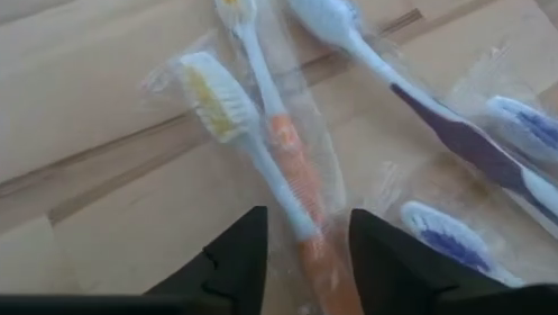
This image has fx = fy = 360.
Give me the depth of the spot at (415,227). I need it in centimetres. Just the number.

12.6

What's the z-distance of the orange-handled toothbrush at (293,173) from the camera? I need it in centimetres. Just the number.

12.5

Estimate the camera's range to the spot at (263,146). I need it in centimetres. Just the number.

12.6

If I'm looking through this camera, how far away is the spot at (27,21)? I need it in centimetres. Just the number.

12.7

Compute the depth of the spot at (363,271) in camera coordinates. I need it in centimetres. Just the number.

9.2

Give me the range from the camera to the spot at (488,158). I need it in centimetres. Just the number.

13.3

